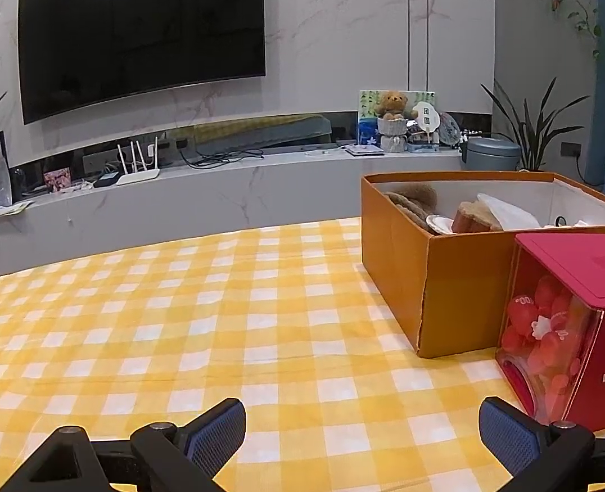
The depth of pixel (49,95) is 5.3 ft.
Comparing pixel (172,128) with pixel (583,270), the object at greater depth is pixel (172,128).
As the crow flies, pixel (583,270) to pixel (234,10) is 5.9 ft.
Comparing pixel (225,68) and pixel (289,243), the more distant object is pixel (225,68).
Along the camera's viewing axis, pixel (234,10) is 5.2 ft out.
